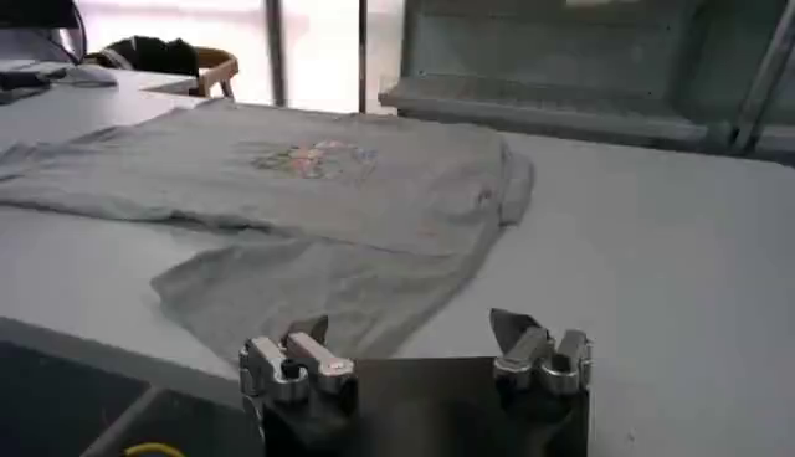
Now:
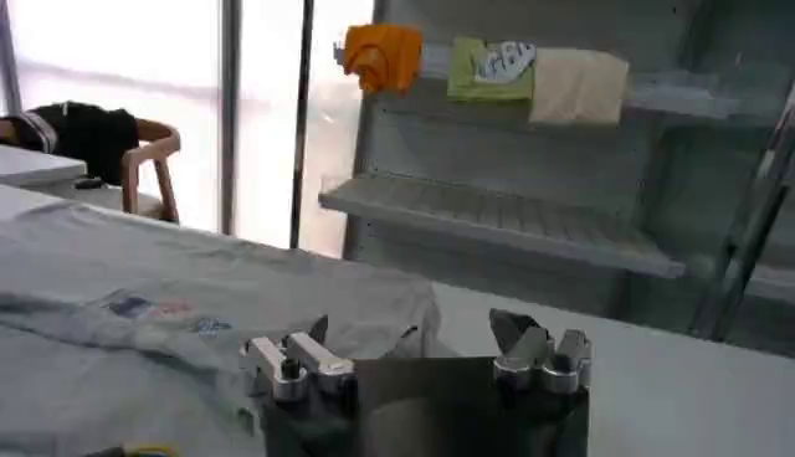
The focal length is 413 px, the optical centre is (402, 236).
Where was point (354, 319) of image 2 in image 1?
[451, 147]
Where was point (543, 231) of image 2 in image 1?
[579, 110]
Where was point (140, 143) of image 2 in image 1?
[200, 70]
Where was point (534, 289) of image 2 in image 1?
hidden
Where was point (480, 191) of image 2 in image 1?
[518, 84]
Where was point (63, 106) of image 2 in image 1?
[132, 41]
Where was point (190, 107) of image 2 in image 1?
[235, 31]
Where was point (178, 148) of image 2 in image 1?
[237, 70]
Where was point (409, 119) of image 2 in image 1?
[449, 20]
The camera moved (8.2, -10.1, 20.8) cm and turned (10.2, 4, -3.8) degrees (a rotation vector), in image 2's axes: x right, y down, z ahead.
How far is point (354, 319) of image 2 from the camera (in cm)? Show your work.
Match in image 1: (451, 147)
Lens distortion: small
With the camera's turn undone = (451, 147) rotated by (-10.2, -4, 3.8) degrees = (424, 225)
Shift in y = 225 - 319 = -94 px
Pixels from centre = 225 - 236 = -11 px
Depth = (focal length × move down - pixels from centre × move ahead) / shift = (413 × (-10.1) - (-11) × 20.8) / (-94) = (-4171.3 - (-228.8)) / (-94) = -3942.5 / (-94) = 41.9 cm
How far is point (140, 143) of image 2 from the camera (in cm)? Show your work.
Match in image 1: (200, 70)
Lens distortion: small
With the camera's turn undone = (200, 70) rotated by (-10.2, -4, 3.8) degrees = (185, 133)
Shift in x = 185 - 140 = 45 px
Pixels from centre = 185 - 402 = -217 px
Depth = (focal length × move right - pixels from centre × move ahead) / shift = (413 × 8.2 - (-217) × 20.8) / 45 = (3386.6 - (-4513.6)) / 45 = 7900.2 / 45 = 175.6 cm
